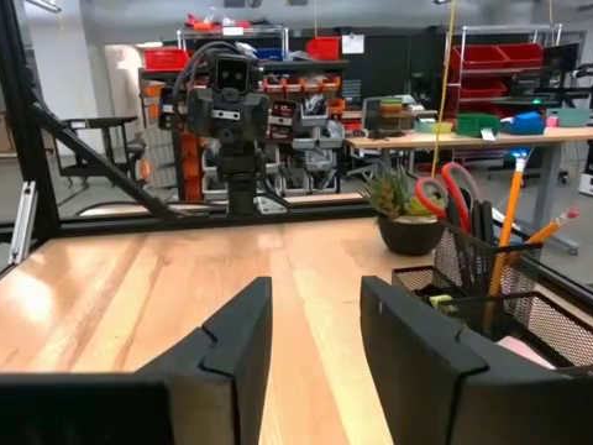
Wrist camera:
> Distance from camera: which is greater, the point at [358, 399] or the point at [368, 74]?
point at [368, 74]
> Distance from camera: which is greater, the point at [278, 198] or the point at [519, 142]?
point at [519, 142]
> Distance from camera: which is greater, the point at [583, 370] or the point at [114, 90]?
point at [114, 90]
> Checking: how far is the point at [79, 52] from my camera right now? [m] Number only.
4.01
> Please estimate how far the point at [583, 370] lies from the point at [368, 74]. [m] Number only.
4.26
